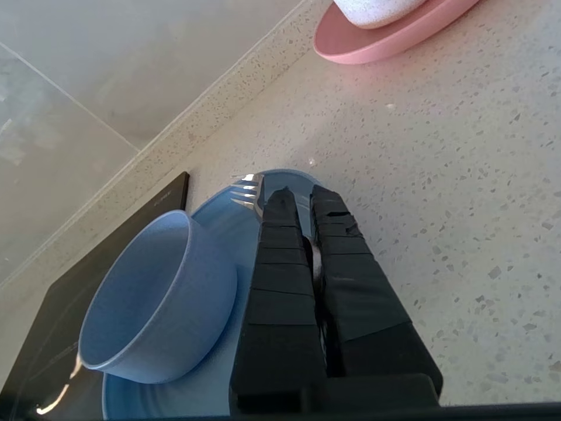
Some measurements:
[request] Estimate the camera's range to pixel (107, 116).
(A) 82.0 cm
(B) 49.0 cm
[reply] B
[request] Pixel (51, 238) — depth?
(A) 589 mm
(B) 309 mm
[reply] A
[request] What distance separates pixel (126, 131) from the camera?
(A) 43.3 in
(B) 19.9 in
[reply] B
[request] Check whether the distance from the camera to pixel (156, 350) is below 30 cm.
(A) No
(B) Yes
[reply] B
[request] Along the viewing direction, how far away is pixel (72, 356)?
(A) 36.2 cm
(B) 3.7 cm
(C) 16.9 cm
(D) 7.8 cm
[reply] A
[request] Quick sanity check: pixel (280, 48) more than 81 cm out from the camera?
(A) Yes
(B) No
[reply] B
